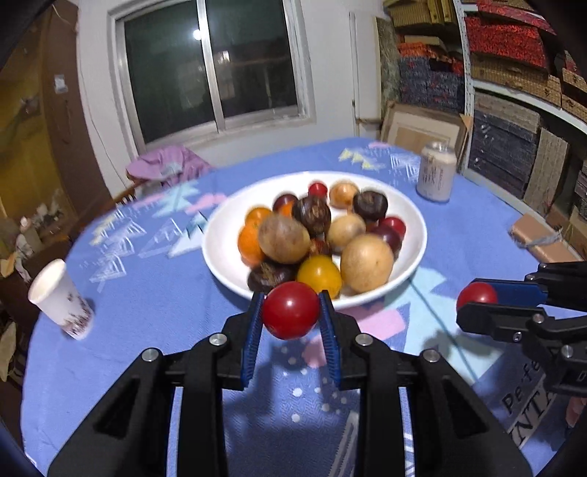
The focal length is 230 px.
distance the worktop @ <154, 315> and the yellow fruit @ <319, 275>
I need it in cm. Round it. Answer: 18 cm
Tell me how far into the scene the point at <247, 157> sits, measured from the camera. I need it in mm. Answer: 1280 mm
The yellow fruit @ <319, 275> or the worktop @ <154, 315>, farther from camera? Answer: The worktop
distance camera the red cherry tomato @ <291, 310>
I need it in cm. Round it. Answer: 10 cm
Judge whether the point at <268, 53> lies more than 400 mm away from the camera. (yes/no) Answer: Yes
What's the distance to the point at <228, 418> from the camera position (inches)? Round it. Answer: 5 in
